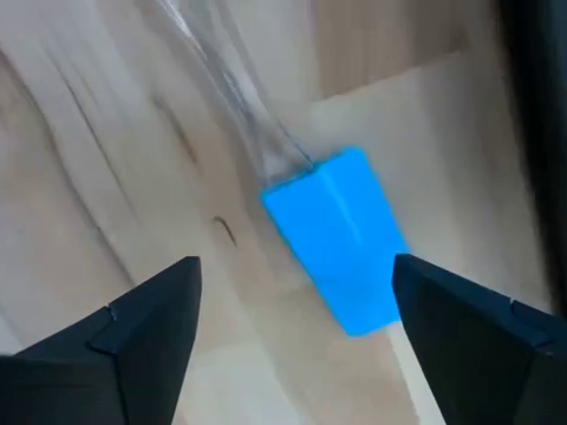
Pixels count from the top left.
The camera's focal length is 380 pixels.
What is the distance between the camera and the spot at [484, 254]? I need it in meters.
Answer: 0.123 m.
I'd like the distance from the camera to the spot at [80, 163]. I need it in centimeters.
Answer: 11.6 cm.
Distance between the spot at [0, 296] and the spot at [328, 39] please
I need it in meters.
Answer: 0.142 m.
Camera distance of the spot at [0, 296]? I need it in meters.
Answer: 0.135 m.
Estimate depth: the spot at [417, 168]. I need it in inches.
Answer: 4.5 in.
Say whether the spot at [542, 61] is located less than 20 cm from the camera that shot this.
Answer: Yes.
